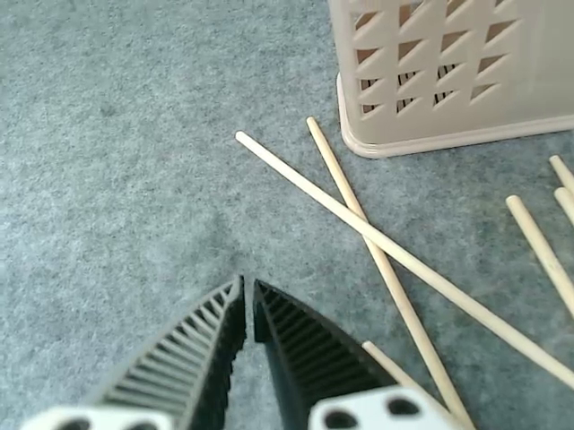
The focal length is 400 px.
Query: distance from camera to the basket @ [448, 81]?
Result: Looks like 6.4 inches.
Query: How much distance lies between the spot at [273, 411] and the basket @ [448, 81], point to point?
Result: I get 5.9 inches.
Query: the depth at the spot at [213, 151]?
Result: 9.1 inches or so.
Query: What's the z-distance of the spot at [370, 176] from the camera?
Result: Around 7.8 inches.
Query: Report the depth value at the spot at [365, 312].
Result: Maybe 6.7 inches.
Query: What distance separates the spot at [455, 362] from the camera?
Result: Close to 6.1 inches.
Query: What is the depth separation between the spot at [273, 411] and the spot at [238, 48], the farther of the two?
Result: Roughly 4.1 inches.
